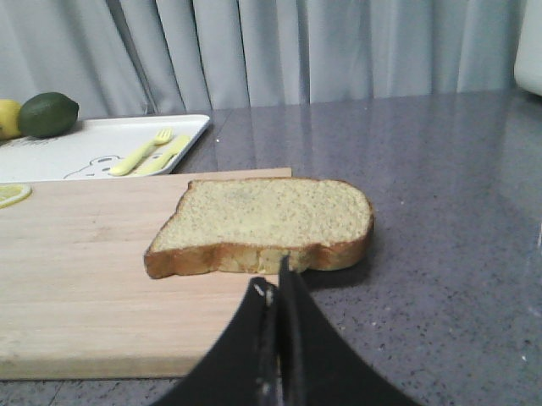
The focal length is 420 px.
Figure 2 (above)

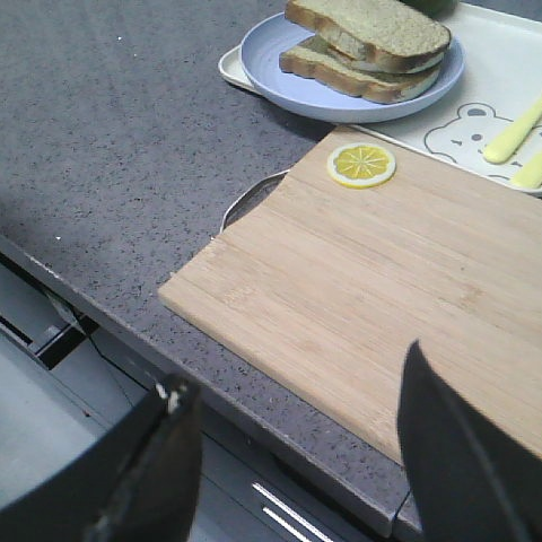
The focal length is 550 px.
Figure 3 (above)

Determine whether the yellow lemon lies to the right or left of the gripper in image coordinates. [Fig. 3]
right
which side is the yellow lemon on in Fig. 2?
left
